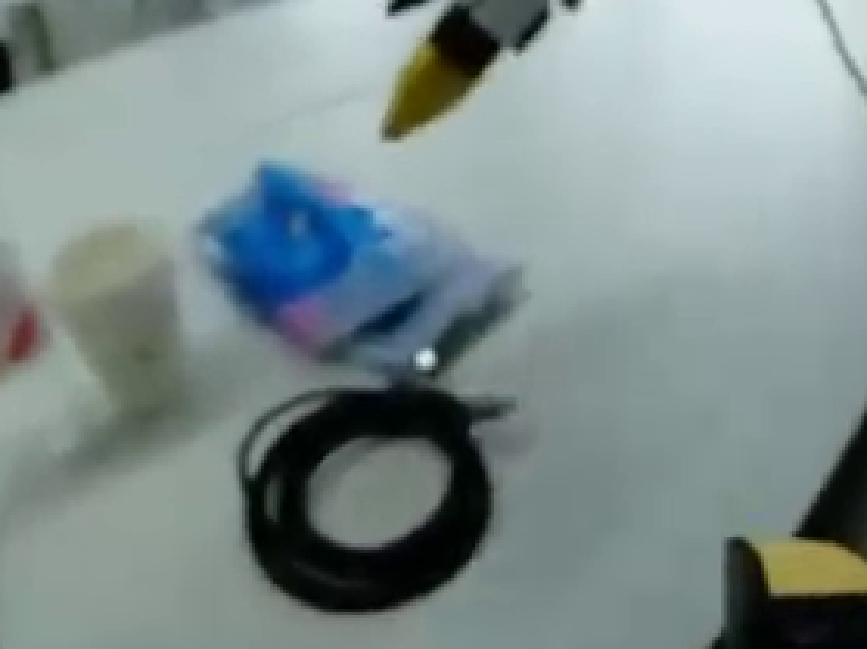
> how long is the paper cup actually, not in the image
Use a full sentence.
The real-world length of the paper cup comes to approximately 0.103 metres.
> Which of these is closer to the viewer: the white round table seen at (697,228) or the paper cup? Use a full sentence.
For the white round table versus the paper cup, closer to the camera is the paper cup.
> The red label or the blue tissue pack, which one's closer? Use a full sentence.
Of the red label and the blue tissue pack, the one nearer the lens is the red label.
